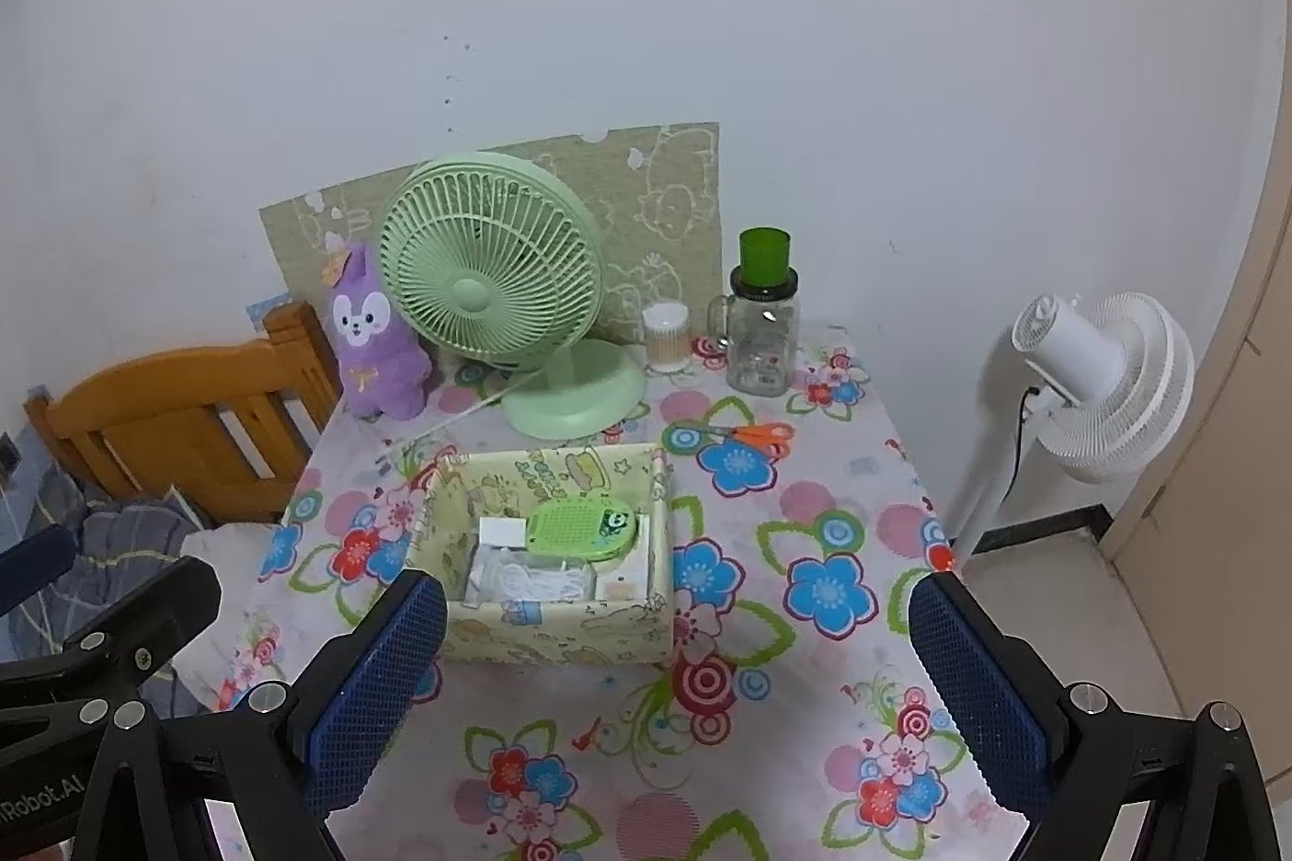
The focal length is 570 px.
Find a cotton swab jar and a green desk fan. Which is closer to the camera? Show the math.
Cotton swab jar: at (665, 336), depth ~ 66.5 cm
Green desk fan: at (497, 274), depth ~ 44.2 cm
Compare the depths: 44.2 < 66.5
Closer: green desk fan
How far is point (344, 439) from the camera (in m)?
0.649
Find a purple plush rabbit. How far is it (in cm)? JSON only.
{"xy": [373, 338], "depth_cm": 61.0}
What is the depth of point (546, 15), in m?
0.479
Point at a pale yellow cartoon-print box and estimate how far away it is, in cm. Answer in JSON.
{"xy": [562, 637], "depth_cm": 37.8}
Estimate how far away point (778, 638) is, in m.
0.429
